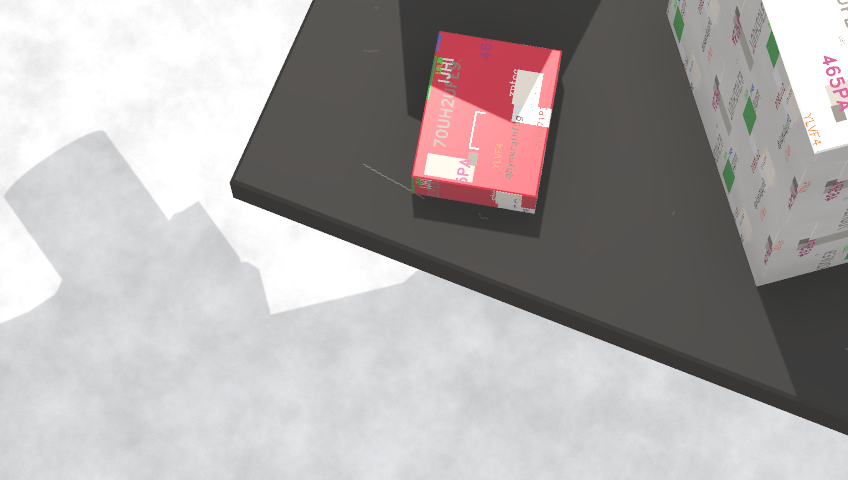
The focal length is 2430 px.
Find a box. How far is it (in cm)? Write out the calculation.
Location: (486, 122)
Edge pixels: (471, 202), (499, 41)
Size in pixels = sqrt((499 - 471)^2 + (202 - 41)^2) = 163 px
True size ≈ 8.5 cm
Distance from the camera = focal length * true size / size in pixels = 2430 * 8.5 / 163 = 126.7 cm
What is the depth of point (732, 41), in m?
1.165
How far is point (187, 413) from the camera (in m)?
2.184
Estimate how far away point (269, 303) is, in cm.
221.5
